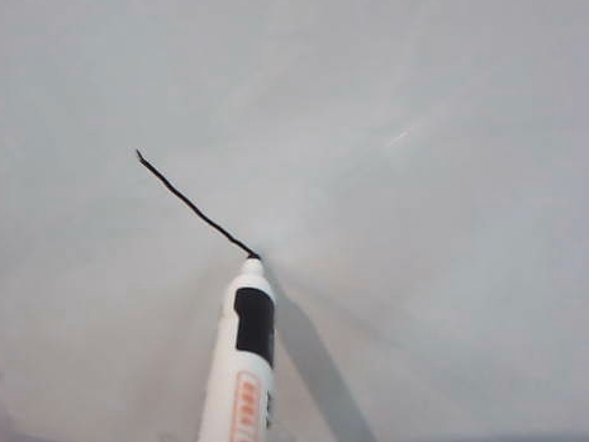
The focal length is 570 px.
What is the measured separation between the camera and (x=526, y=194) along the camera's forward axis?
0.137 m

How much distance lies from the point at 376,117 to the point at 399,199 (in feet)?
0.075

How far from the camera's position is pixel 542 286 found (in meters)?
0.148

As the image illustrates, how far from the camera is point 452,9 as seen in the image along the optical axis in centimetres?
12.7

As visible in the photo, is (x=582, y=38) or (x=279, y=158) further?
(x=279, y=158)

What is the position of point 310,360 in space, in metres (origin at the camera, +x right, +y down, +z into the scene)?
(0.006, 0.049, 0.202)

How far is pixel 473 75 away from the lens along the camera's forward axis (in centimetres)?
13.0

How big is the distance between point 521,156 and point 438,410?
0.093 m

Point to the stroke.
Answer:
[194, 207]

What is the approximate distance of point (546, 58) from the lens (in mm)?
122

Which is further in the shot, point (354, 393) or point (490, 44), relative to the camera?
point (354, 393)

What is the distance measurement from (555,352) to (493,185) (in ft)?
0.170

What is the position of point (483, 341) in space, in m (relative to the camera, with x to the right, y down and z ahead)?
(0.053, 0.034, 0.165)

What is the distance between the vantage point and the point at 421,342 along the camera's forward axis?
175mm

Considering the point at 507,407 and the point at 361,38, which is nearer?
the point at 361,38

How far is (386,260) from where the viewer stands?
0.165 metres

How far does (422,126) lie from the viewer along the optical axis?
0.141 metres

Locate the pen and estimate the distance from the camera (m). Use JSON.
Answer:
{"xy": [241, 404], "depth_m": 0.108}

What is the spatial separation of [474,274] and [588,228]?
0.030 m
